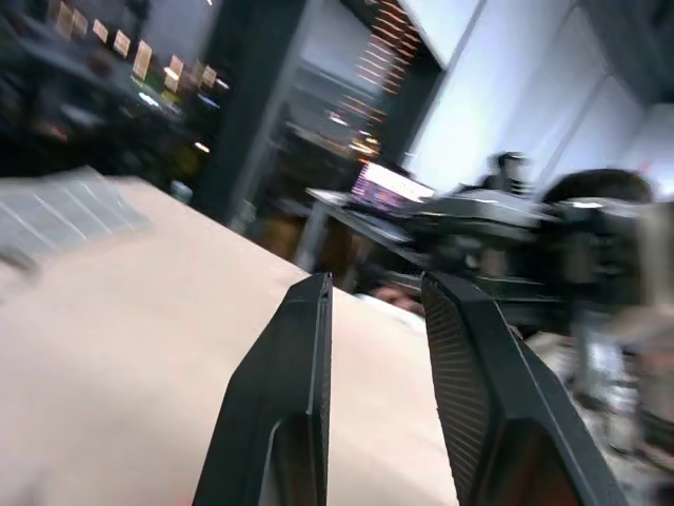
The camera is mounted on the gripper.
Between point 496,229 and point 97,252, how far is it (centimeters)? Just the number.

46.9

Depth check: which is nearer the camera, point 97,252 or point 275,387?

point 275,387

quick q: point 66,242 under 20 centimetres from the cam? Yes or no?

no

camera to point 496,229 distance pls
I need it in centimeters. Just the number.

16.3

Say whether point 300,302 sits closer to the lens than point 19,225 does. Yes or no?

yes

